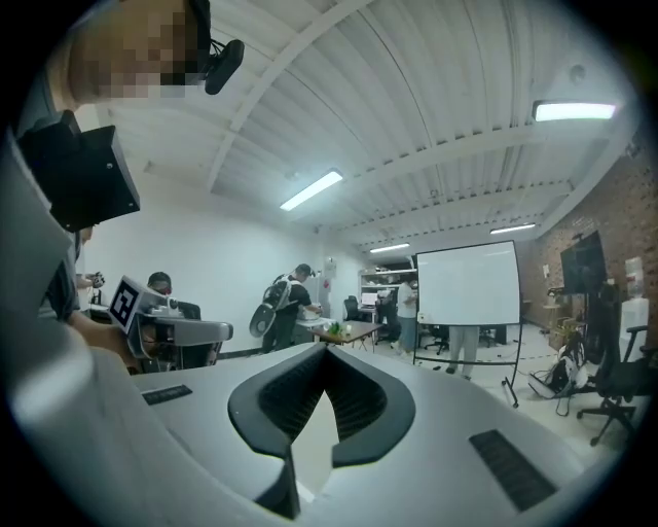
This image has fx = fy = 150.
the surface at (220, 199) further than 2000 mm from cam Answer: Yep.
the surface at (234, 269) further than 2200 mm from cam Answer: Yep.
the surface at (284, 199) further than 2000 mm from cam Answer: Yep.
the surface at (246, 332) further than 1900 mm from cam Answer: Yep.
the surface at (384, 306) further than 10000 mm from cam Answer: Nope.
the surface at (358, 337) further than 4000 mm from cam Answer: Nope.
